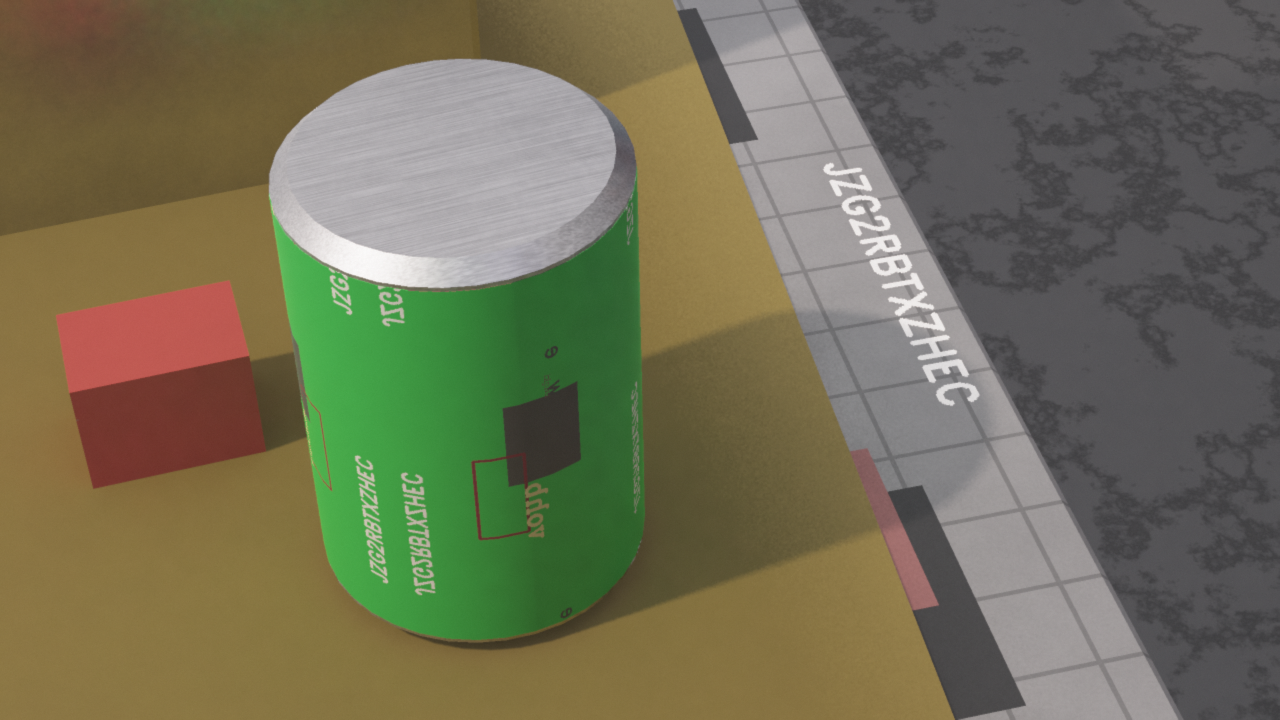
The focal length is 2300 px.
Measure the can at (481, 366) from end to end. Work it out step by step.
Real size: about 12.6 cm
Edges: (434, 61), (524, 635)
Size in pixels = sqrt((524 - 434)^2 + (635 - 61)^2) = 581 px
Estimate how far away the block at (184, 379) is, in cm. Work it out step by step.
Real size: about 4.1 cm
Edges: (72, 402), (250, 366)
Size in pixels = sqrt((250 - 72)^2 + (402 - 366)^2) = 182 px
Distance = focal length * real size / size in pixels = 2300 * 4.1 / 182 = 51.8 cm
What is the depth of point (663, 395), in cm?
56.8
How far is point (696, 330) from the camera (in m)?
0.59
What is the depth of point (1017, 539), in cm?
53.1
